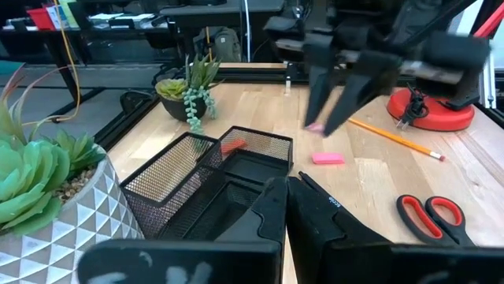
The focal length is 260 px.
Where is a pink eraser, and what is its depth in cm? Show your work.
Location: (323, 158)
Edges: (312, 158), (342, 158)
Size in pixels = 342 - 312 = 30 px
Physical size ~ 4.9 cm
Depth = focal length * physical size / size in pixels = 260 * 4.9 / 30 = 42.5 cm
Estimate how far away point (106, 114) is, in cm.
227.7
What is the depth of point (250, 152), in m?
0.421
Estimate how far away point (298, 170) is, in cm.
39.4
